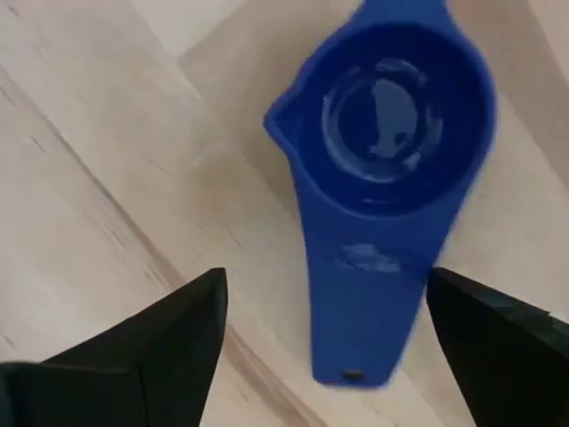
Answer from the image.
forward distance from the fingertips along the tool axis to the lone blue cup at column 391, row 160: 0.02 m
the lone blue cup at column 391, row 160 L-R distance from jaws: Right 0.02 m
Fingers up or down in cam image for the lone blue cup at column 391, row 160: Up
